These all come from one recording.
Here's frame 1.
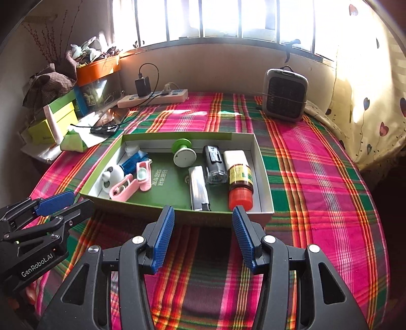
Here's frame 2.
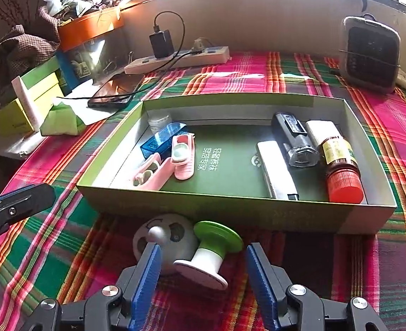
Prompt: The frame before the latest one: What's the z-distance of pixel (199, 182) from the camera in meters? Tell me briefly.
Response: About 0.203 m from the camera.

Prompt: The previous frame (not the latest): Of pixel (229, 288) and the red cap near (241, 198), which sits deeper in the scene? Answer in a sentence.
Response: The more distant is the red cap near (241, 198).

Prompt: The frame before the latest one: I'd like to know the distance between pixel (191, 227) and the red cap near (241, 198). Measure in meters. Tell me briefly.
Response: Estimated: 0.065 m.

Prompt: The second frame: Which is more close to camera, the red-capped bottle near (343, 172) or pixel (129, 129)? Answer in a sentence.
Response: Pretty sure it's the red-capped bottle near (343, 172).

